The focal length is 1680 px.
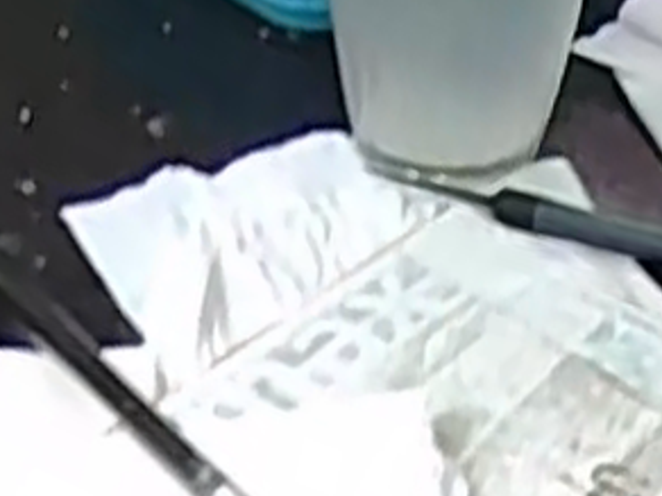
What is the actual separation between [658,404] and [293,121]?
0.141 meters

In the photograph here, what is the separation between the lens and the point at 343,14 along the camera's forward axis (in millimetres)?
379

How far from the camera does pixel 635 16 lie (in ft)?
1.451

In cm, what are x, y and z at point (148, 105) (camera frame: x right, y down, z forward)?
(-4.5, -3.5, 41.9)

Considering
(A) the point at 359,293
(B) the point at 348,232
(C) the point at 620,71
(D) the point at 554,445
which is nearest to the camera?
(D) the point at 554,445

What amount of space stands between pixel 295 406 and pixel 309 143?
0.385 ft

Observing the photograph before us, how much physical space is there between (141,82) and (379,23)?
8.3 cm

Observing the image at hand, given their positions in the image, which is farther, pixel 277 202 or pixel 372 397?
pixel 277 202

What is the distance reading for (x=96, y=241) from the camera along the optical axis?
371 mm

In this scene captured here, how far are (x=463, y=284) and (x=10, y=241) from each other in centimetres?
10.8

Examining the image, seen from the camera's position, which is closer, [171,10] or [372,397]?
[372,397]

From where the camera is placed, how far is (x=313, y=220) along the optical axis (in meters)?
0.379

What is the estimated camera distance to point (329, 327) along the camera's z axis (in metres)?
0.316

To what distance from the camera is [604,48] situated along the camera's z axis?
0.435 m

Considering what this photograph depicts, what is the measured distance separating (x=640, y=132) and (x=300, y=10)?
9.8cm

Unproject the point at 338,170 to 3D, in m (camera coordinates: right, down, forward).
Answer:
(0.002, -0.018, 0.396)

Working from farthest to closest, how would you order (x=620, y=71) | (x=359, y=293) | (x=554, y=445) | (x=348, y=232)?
1. (x=620, y=71)
2. (x=348, y=232)
3. (x=359, y=293)
4. (x=554, y=445)

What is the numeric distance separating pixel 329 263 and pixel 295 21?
10.7 cm

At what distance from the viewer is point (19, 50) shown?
17.65 inches

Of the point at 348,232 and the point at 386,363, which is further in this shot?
the point at 348,232

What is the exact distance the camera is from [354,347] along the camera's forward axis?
31.3 centimetres

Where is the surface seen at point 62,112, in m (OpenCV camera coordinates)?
(-0.066, -0.034, 0.422)

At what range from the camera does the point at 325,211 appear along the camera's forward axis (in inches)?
15.05
